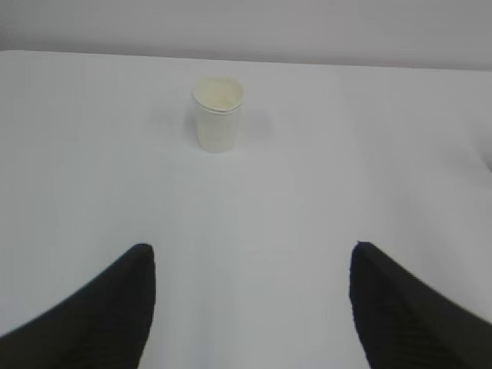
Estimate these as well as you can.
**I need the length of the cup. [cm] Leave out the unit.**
10.2

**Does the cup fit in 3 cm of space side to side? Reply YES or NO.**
NO

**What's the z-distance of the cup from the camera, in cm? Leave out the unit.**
51.8

